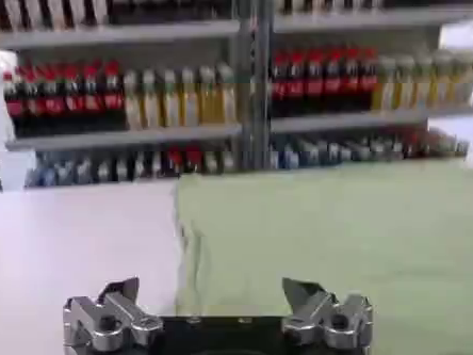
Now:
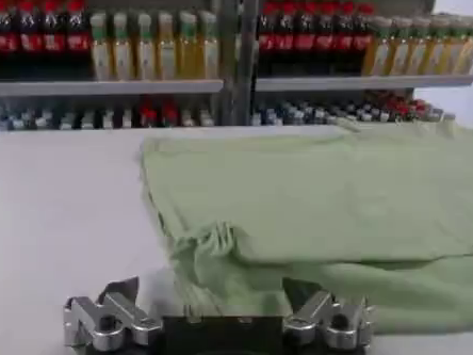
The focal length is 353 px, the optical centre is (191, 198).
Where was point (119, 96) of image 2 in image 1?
[150, 143]
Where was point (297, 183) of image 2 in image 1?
[295, 219]
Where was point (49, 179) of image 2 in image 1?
[103, 223]
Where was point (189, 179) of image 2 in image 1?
[209, 219]
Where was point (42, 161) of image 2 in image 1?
[96, 208]
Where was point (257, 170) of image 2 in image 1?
[263, 209]
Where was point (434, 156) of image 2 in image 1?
[414, 190]
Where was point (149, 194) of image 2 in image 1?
[179, 232]
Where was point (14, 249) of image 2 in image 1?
[86, 275]
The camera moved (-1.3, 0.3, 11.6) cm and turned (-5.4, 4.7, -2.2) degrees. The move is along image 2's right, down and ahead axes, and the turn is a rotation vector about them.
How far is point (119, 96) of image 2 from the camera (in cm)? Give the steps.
In image 1: (150, 143)
Lens distortion: small
With the camera's turn undone = (150, 143) rotated by (5.4, -4.7, 2.2) degrees = (122, 105)
Shift in y = 105 - 96 = 9 px, too small to triangulate
Depth by eye ≈ 139.4 cm
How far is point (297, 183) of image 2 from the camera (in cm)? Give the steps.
In image 1: (295, 219)
Lens distortion: small
With the camera's turn undone = (295, 219) rotated by (5.4, -4.7, 2.2) degrees = (264, 189)
Shift in x = 264 - 297 = -33 px
Pixels from centre = 264 - 191 = 73 px
Depth = (focal length · move right - pixels from centre · move ahead) / shift = (353 · (-1.3) - 73 · 11.6) / (-33) = (-458.9 - 846.8) / (-33) = -1305.7 / (-33) = 39.6 cm
